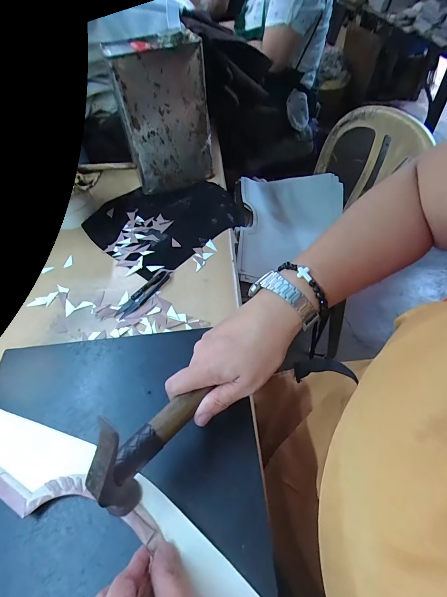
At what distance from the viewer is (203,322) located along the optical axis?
416 mm

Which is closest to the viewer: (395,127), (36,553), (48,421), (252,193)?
(36,553)

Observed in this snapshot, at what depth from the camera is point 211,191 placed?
2.008ft

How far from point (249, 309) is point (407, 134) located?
2.231 feet

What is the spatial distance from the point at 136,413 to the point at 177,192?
453 millimetres

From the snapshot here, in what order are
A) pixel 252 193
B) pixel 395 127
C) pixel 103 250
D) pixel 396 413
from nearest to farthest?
pixel 396 413 < pixel 103 250 < pixel 395 127 < pixel 252 193

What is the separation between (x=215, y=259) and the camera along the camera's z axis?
0.492 meters

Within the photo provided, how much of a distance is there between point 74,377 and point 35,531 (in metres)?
0.142

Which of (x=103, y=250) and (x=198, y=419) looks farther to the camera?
(x=103, y=250)

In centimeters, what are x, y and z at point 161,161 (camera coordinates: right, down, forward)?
(-11.7, -26.1, 58.3)

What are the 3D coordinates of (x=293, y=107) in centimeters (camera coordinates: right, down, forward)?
(24.3, -66.4, 106.7)

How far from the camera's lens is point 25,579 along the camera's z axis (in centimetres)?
24.6

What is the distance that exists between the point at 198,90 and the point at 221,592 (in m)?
0.653

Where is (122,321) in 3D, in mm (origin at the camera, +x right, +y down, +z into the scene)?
(-140, 32, 427)

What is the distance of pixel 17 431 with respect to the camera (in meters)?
0.317

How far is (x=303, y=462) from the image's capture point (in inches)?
14.46

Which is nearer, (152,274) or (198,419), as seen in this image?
(198,419)

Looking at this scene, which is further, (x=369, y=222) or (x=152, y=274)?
(x=152, y=274)

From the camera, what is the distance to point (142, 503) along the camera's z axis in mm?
273

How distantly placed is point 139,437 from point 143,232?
1.262 feet

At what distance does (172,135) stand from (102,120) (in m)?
0.235

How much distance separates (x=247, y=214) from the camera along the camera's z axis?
89.4cm

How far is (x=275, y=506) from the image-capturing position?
1.158ft
